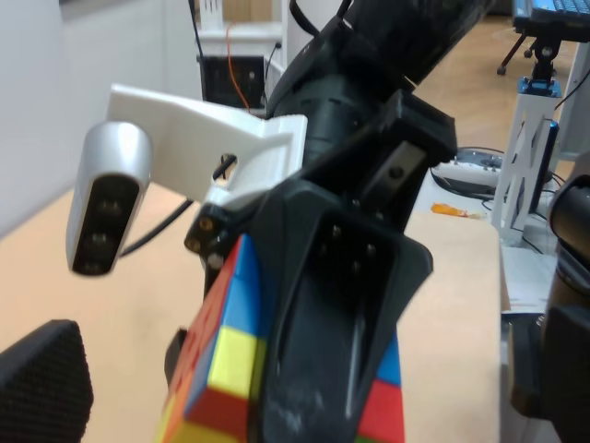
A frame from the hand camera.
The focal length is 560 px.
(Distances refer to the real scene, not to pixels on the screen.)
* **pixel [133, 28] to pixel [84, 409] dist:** 96 cm.
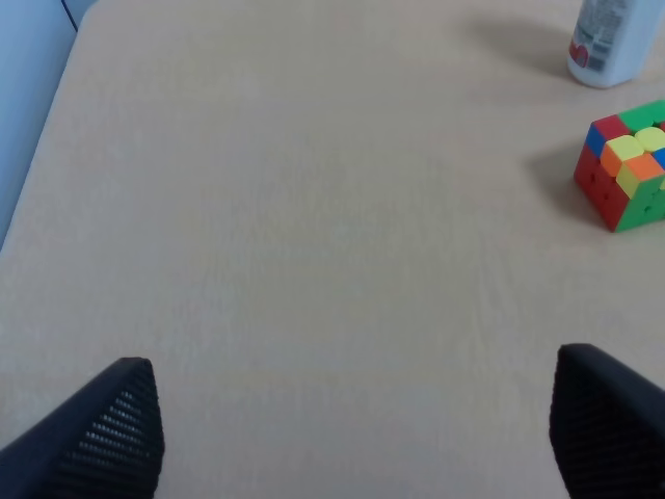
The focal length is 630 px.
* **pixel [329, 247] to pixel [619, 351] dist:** 19 cm.
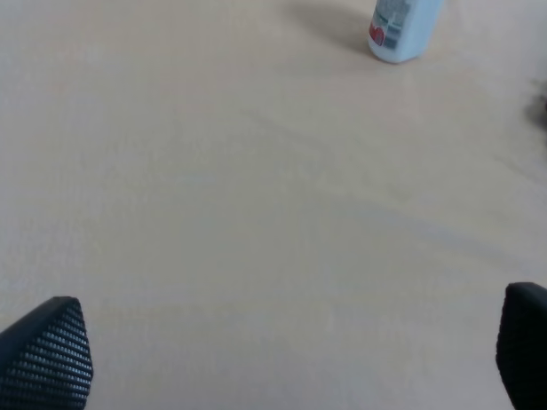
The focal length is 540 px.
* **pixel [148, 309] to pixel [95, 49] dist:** 27 cm.
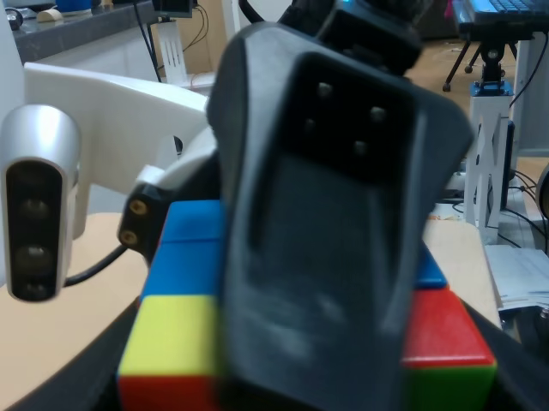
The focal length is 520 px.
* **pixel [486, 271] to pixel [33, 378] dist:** 48 cm.
